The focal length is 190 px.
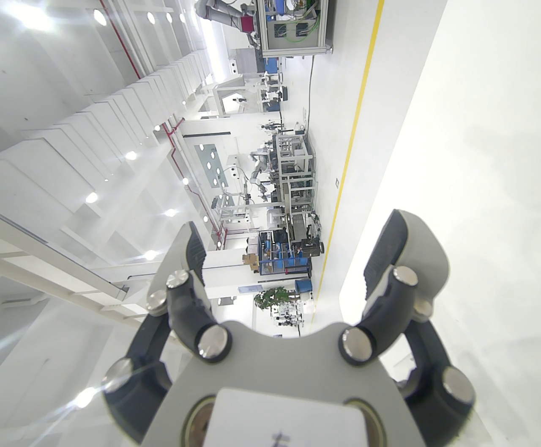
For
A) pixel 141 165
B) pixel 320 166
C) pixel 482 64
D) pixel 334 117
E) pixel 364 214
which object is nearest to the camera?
pixel 482 64

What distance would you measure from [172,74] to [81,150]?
4.541 meters

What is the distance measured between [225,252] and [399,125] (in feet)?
21.779

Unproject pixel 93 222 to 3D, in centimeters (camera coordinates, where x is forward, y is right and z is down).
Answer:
(471.1, -481.9, 32.0)

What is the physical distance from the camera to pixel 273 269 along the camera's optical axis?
6.273 m

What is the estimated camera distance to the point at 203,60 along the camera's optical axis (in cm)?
807.0

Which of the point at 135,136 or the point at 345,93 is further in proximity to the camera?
the point at 135,136

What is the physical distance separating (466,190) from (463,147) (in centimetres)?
5.3

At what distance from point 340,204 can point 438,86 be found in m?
2.588

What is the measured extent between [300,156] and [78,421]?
7609 millimetres

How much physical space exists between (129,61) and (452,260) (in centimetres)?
980.3

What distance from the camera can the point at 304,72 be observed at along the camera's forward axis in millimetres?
4380

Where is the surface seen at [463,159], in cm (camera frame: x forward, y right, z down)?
(23.2, 21.7, -6.1)

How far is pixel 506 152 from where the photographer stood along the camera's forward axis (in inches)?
7.36

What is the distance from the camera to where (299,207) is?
5.024 m

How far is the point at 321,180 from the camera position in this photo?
12.172ft

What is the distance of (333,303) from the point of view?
3711mm

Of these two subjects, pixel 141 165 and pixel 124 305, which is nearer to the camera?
pixel 124 305

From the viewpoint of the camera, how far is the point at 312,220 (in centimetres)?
475.2

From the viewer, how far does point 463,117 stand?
8.91 inches

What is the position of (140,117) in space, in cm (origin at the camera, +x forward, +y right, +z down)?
(562.8, -436.1, -274.5)

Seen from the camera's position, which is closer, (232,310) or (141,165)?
(141,165)

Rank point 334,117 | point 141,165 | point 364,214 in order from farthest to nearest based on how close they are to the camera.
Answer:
point 141,165 > point 334,117 > point 364,214
